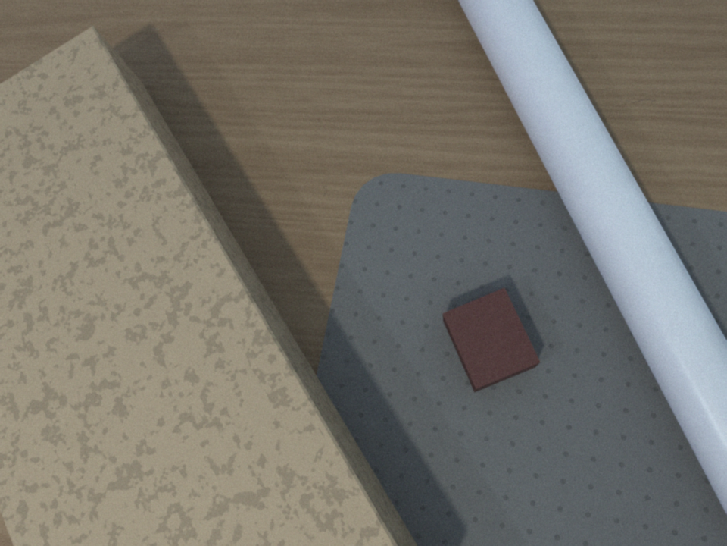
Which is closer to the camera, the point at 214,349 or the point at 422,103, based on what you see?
the point at 214,349

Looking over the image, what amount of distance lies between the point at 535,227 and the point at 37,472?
0.193m

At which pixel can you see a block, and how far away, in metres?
[490,340], 0.217 metres

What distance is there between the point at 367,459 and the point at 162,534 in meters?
0.074

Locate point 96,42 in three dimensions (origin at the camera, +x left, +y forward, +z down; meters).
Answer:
(0.103, 0.242, -0.089)

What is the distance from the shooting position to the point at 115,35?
29.4cm

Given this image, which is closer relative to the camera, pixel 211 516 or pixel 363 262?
pixel 211 516

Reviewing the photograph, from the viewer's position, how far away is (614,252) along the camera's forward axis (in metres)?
0.212

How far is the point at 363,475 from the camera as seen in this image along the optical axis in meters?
0.198

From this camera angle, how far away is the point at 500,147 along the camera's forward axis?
0.826 feet

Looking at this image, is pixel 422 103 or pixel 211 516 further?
pixel 422 103

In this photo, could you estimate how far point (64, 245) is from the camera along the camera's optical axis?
0.722 ft

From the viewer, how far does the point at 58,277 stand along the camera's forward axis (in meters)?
0.217

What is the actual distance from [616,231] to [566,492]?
9.1 centimetres

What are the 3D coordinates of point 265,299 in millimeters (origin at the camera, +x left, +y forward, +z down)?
(37, 233, 10)

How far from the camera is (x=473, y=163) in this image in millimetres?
252

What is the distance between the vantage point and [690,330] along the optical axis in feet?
0.651

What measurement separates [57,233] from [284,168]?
0.091m
